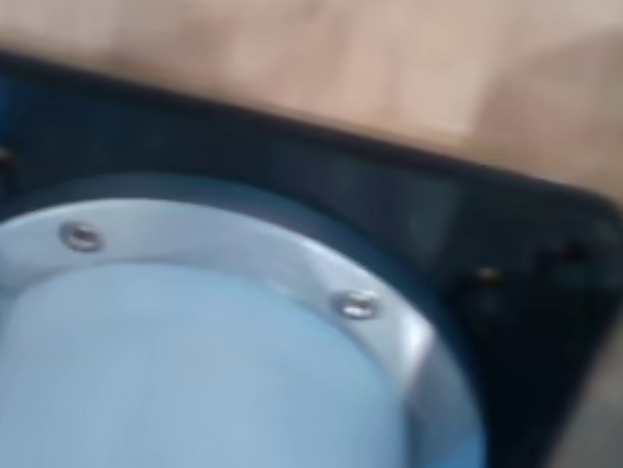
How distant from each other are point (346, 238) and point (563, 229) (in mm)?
38

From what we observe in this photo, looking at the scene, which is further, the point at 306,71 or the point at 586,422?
the point at 586,422

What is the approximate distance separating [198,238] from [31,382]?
1.59 inches

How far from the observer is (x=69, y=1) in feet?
0.814

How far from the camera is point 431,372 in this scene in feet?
0.919

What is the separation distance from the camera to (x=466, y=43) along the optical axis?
0.795 feet

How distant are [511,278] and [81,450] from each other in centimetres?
8.7

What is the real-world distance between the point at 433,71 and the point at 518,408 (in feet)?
0.266

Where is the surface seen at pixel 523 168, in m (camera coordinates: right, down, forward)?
(0.038, -0.012, 0.260)

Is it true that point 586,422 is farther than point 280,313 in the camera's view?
Yes

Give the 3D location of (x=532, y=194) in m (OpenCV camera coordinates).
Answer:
(0.039, -0.007, 0.258)

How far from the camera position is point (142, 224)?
264mm

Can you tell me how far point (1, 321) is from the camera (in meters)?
0.272

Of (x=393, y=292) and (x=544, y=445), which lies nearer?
(x=393, y=292)

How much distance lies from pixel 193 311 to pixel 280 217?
0.076 feet

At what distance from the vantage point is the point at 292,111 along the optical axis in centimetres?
25.8

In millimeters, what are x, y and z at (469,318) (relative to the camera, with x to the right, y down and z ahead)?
(30, 16, 279)

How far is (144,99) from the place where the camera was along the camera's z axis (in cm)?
25.8

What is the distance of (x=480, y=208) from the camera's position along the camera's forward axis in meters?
0.261

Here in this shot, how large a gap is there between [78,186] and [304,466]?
6.6cm

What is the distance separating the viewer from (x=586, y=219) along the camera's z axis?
0.260 meters
